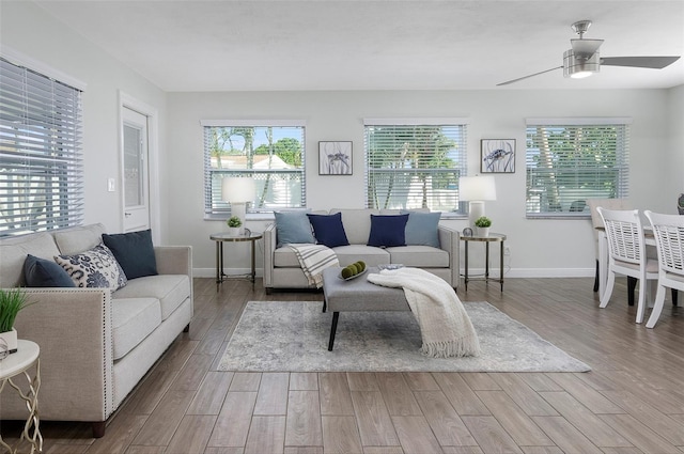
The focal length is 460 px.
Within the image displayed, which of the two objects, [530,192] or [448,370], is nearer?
[448,370]

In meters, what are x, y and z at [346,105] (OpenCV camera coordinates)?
(0.06, -1.56, 5.86)

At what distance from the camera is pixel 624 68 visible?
4.87 metres

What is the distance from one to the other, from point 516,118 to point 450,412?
15.2ft

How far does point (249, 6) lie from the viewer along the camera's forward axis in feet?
10.5

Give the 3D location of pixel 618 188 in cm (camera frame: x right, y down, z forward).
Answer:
(364, -51, 602)

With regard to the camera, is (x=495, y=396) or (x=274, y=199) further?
(x=274, y=199)

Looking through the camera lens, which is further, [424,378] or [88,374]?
[424,378]

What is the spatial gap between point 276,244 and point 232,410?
9.67 feet

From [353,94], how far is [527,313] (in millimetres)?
3381

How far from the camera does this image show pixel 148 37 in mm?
3795

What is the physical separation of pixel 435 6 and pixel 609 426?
9.07ft

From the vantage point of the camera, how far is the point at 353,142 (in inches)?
231

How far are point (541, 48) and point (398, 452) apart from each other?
376cm

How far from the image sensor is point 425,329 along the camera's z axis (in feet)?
10.1

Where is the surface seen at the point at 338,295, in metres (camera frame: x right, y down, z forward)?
(-0.03, 0.46, 3.09)

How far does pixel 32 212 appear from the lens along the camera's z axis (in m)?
3.16

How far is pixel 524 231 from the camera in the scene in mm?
5996

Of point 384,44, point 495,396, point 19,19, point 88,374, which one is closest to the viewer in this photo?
point 88,374

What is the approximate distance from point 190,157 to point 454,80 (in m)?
3.42

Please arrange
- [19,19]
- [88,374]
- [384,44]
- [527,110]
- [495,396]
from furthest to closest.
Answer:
[527,110] → [384,44] → [19,19] → [495,396] → [88,374]

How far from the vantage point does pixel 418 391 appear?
8.32ft

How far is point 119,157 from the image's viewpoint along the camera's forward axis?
14.4ft
